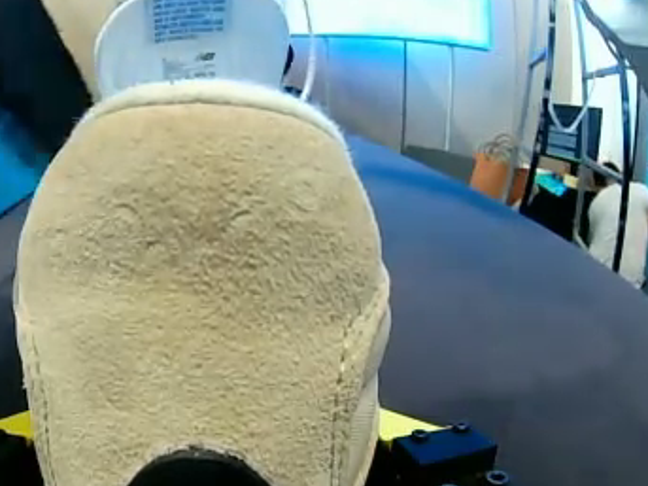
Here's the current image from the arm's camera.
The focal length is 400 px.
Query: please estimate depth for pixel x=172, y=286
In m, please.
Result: ~0.054 metres
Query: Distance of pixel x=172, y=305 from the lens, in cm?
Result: ~5.4 centimetres
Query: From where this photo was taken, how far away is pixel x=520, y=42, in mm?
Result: ~1977 millimetres
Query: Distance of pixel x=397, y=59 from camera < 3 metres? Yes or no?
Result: yes
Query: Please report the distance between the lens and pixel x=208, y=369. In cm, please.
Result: ~5.4 centimetres
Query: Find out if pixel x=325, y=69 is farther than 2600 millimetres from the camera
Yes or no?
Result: no
